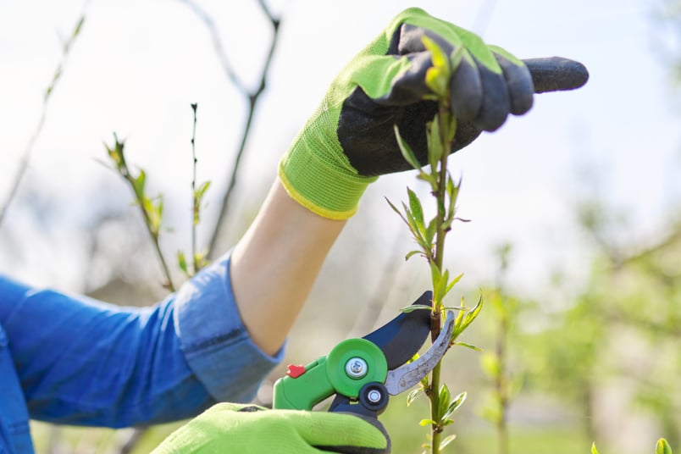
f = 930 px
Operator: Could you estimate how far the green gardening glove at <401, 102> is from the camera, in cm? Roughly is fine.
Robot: Roughly 56cm from the viewpoint.
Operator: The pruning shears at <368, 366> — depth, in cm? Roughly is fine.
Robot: 58cm from the camera.
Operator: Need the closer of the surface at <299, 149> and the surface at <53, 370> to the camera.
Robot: The surface at <299, 149>, by the look of it.
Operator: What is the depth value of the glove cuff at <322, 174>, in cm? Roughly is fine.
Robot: 69cm or so.
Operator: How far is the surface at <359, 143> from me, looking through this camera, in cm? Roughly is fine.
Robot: 63cm.
